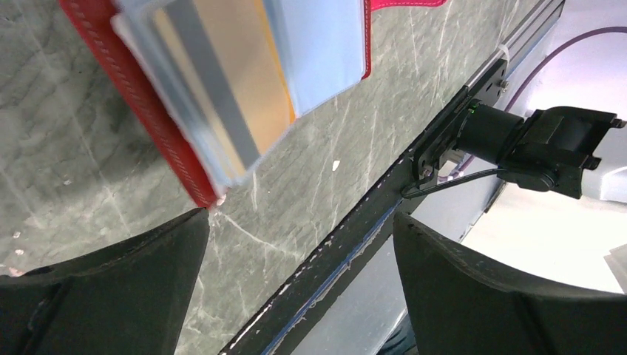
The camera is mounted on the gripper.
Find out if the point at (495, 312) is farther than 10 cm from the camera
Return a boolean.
false
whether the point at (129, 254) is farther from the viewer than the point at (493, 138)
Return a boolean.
false
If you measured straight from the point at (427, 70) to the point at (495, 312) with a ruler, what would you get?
Roughly 28.2 cm.
